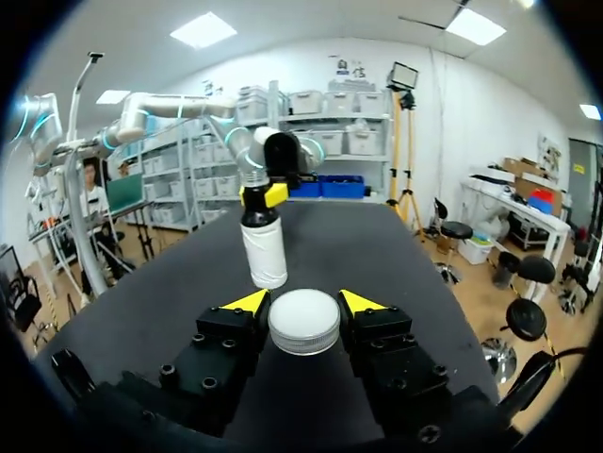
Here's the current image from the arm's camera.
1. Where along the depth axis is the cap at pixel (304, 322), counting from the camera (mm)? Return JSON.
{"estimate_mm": 89}
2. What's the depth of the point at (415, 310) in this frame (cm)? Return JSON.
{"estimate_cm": 25.3}
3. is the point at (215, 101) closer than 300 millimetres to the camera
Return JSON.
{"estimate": false}
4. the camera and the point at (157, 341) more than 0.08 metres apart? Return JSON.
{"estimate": true}
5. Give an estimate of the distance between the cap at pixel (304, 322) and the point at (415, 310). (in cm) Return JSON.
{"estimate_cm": 25.3}
